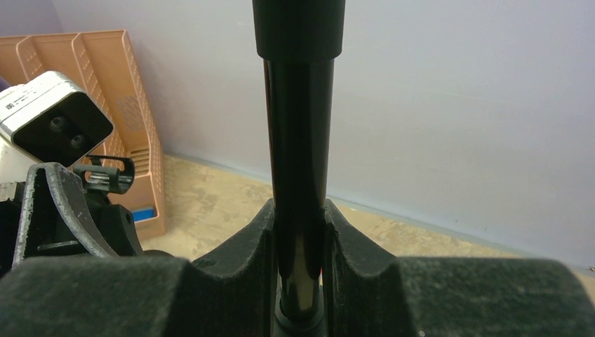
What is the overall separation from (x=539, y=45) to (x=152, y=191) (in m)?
0.617

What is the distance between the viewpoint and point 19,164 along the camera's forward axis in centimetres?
14.9

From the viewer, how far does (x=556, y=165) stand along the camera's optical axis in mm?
442

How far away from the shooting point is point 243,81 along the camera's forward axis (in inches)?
23.23

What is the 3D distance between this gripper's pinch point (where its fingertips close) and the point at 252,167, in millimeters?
550

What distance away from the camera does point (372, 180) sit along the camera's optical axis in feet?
1.906

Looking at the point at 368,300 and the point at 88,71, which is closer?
the point at 368,300

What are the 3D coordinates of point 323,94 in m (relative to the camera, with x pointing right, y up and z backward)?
(0.005, 0.021, -0.082)

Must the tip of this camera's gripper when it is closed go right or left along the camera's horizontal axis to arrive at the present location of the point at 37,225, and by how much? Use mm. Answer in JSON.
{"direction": "left", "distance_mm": 110}

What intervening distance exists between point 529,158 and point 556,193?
73mm

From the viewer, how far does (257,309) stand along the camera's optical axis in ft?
0.260

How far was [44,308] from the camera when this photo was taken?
0.031 m

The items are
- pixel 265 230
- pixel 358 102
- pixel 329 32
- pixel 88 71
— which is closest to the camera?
pixel 329 32

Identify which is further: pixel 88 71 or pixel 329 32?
pixel 88 71

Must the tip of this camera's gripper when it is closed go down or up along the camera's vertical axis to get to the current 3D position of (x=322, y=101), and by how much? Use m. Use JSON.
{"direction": "up", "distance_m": 0.035}

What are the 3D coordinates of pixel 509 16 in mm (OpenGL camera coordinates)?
(260, 198, -379)

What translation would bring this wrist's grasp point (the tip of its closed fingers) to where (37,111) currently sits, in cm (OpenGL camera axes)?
(-13.6, 4.7, -0.6)

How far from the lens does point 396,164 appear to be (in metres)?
0.543

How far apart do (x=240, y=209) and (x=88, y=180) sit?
0.295m

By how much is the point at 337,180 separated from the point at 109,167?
1.314ft

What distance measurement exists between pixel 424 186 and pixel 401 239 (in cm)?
10.4

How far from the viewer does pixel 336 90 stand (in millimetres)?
521

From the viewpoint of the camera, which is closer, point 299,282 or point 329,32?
point 329,32

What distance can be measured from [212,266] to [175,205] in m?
0.572

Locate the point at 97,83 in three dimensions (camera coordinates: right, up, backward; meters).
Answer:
(-0.419, 0.182, -0.613)

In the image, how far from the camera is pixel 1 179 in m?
0.140

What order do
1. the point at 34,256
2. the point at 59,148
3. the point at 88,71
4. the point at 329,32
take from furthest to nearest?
the point at 88,71 > the point at 59,148 > the point at 34,256 > the point at 329,32
